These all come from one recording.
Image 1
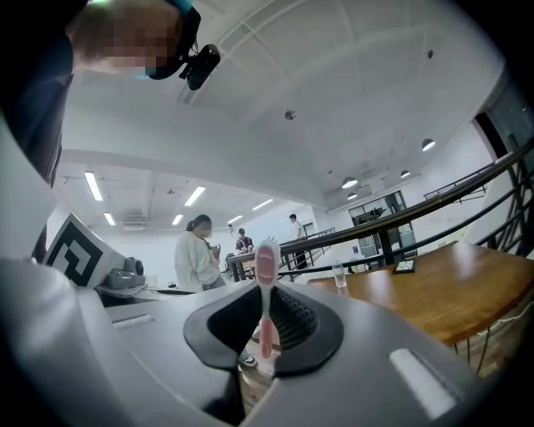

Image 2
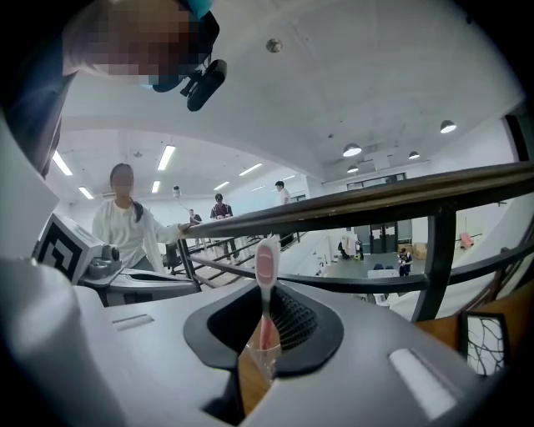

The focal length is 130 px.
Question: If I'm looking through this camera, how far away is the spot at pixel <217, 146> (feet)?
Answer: 12.0 feet

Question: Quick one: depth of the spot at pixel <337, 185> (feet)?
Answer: 19.3 feet

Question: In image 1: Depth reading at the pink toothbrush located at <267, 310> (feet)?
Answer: 0.3 feet

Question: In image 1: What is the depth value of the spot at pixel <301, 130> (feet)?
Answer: 9.2 feet

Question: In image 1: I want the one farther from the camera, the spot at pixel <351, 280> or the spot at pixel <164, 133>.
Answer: the spot at pixel <164, 133>

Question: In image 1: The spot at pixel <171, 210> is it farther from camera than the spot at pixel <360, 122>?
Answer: yes

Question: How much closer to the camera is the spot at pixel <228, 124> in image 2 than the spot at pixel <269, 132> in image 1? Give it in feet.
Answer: 3.7 feet

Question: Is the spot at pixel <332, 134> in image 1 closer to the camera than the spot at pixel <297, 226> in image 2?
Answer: no

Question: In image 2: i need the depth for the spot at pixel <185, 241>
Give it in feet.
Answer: 3.3 feet

